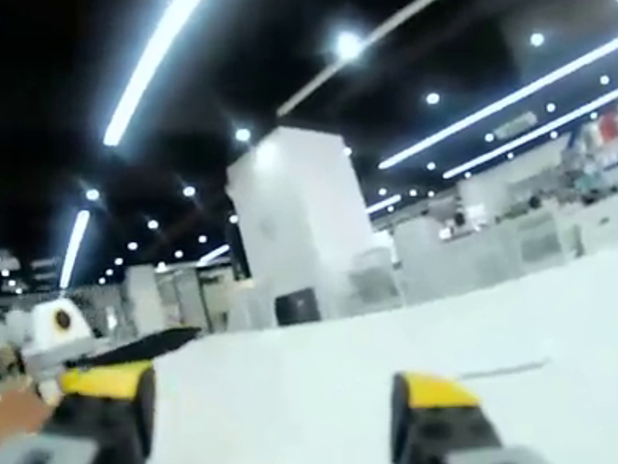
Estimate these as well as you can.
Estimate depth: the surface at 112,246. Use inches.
180.0 inches

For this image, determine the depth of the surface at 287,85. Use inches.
118.0 inches

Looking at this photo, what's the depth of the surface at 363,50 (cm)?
281.9 centimetres

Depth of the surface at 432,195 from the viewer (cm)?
497.5 centimetres

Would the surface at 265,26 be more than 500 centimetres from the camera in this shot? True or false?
false

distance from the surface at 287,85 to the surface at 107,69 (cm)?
167.1 centimetres

